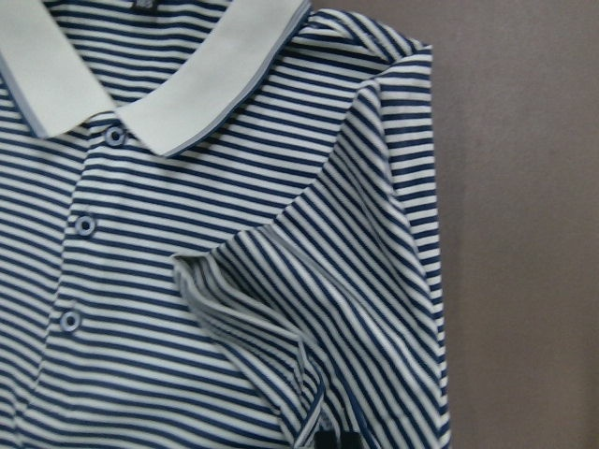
What's the range from the camera to point column 285, row 389 in cm? Roughly is fine. Number only.
20
What's the depth to point column 293, row 228 in cm? Roughly is fine. Number only.
21
If I'm looking through this camera, how far away is point column 51, row 99 in cm? Roughly is fine. Number only.
23
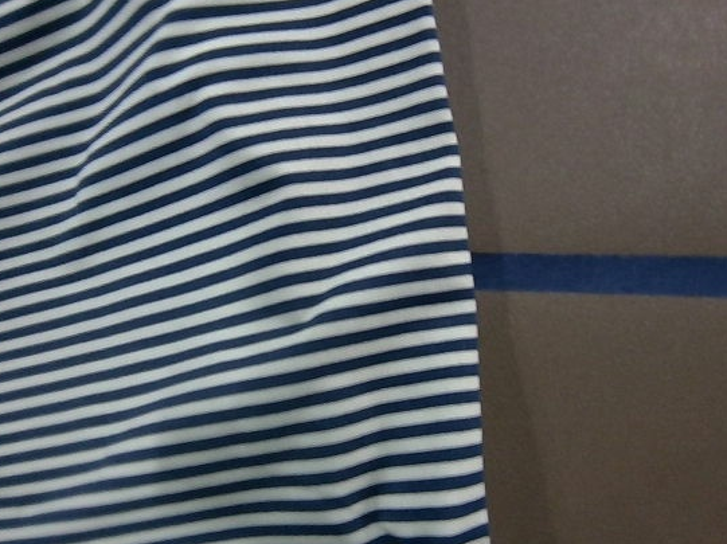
What's the range from the camera to point column 473, row 280 in cm? Roughly is fine. Number only.
16
What's the depth to point column 535, row 215 in cm? Roughly is fine. Number only.
16
If I'm looking through this camera, how far away is point column 593, row 210 in cm? Roughly is fine. Number only.
16
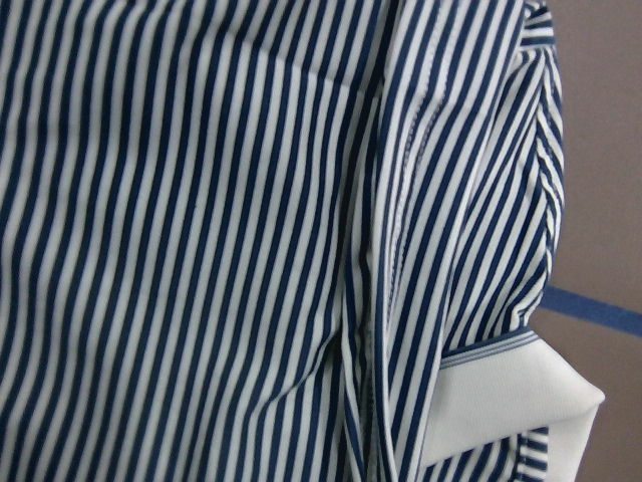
What's the range from the camera to point column 515, row 188 in cm? Roughly is fine. Number only.
18
What's the depth to point column 267, row 262 in cm? Roughly is fine. Number only.
16
If I'm looking through this camera, how far away is point column 623, row 458 in cm? Roughly is fine. Number only.
20
